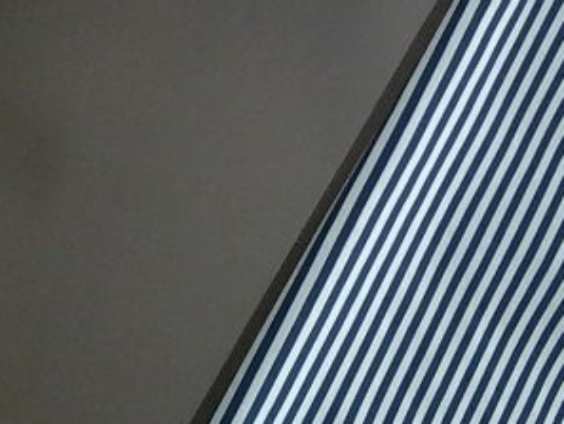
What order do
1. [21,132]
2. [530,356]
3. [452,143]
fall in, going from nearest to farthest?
[21,132] < [452,143] < [530,356]

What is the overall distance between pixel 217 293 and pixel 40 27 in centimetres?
9.1

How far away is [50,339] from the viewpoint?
0.264 meters

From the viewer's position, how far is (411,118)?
27.8cm

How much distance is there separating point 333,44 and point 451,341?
10.7 cm

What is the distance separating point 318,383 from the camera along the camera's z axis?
0.921ft

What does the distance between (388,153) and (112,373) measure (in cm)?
10.6

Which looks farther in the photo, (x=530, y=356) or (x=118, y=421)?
(x=530, y=356)

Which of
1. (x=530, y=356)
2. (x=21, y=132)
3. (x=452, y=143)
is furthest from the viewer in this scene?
(x=530, y=356)

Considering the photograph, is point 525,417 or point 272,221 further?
point 525,417

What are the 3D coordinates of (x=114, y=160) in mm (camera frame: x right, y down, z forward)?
(-48, -15, 263)

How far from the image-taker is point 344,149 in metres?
0.276

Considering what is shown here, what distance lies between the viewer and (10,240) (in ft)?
0.853

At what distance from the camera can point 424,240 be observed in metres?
0.286

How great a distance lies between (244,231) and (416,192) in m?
0.057

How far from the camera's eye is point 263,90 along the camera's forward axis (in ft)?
0.885

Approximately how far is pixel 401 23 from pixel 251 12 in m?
0.048

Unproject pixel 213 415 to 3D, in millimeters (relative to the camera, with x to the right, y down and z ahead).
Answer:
(-20, 62, 275)

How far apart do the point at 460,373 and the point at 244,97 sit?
120 millimetres

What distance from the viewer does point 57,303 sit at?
0.264 m

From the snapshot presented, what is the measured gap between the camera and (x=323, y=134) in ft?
0.902

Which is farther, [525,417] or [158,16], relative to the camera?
[525,417]

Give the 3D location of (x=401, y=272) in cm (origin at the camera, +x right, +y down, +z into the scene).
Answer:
(3.9, 2.0, 28.5)
